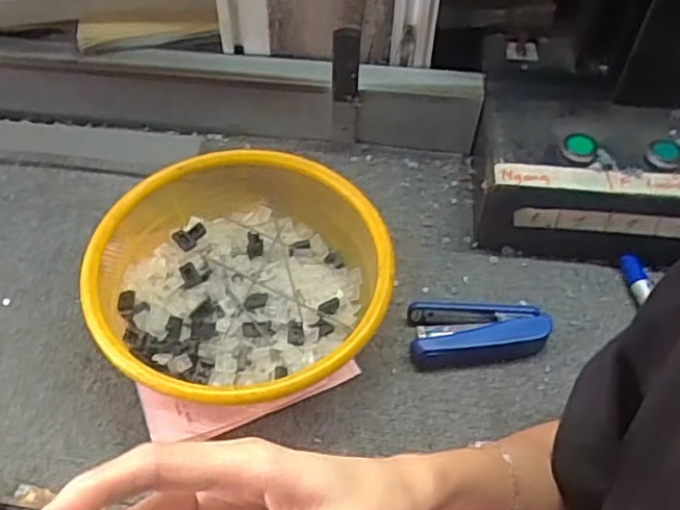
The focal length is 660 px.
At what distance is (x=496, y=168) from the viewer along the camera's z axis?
0.555 meters

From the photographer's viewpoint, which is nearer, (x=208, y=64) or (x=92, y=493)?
(x=92, y=493)

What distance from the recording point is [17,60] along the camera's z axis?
645 mm

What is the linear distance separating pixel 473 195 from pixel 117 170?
1.158 ft

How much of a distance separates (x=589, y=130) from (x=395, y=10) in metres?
0.203

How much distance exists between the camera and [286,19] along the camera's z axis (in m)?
0.621

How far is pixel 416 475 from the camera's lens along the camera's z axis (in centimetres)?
28.4

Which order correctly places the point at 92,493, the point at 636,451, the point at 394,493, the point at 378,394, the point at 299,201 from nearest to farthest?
1. the point at 92,493
2. the point at 394,493
3. the point at 636,451
4. the point at 378,394
5. the point at 299,201

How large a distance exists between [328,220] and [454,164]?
173 mm

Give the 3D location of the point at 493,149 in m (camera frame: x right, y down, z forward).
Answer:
(0.131, -0.091, 0.577)

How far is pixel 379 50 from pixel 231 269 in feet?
0.855

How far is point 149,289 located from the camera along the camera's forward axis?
0.544 metres

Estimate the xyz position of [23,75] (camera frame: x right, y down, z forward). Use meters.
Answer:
(-0.319, -0.181, 0.653)

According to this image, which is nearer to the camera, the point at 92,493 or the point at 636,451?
the point at 92,493

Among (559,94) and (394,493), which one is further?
(559,94)

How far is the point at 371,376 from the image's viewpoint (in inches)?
20.97

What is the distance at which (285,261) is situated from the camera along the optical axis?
22.70 inches

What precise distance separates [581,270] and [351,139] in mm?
251

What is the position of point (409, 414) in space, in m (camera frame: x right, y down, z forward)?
(0.054, 0.123, 0.516)

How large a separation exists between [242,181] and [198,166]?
0.042 metres

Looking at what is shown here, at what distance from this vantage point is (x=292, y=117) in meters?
0.660

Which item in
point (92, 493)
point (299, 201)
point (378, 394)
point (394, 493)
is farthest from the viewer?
point (299, 201)

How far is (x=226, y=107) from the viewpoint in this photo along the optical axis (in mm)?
665
